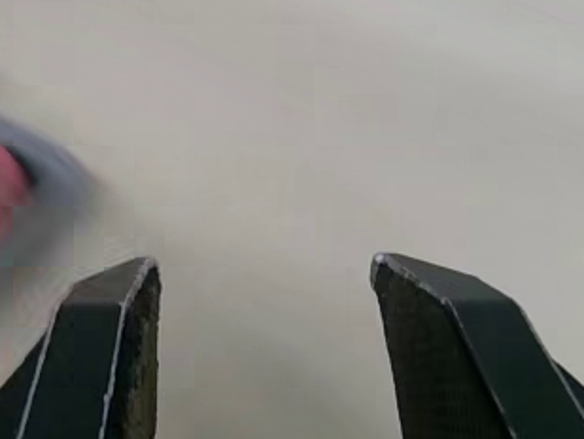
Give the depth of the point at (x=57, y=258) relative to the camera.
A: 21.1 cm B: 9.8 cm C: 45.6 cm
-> A
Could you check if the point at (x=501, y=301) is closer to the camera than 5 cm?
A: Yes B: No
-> B
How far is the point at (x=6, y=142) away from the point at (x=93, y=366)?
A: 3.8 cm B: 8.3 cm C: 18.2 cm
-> C
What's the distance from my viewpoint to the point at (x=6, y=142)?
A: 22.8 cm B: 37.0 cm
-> A
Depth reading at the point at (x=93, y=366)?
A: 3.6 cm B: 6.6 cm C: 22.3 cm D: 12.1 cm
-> B
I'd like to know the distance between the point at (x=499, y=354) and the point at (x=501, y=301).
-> 0.9 cm
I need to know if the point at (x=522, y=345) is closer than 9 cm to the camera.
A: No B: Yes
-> B
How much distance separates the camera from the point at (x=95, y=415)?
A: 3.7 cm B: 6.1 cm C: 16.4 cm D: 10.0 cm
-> B
